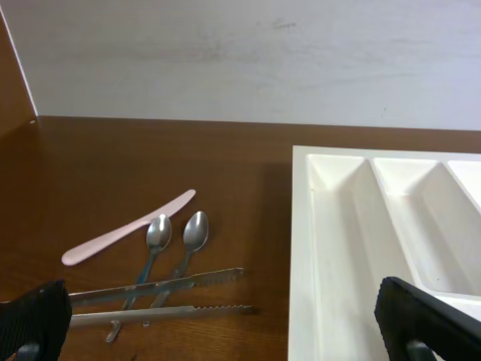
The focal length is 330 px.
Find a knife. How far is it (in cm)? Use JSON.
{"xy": [78, 254], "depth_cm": 34.5}
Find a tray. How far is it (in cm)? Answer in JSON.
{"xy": [423, 217], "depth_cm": 37.9}
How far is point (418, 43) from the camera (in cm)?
50.0
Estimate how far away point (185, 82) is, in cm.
59.9
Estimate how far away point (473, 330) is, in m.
0.06
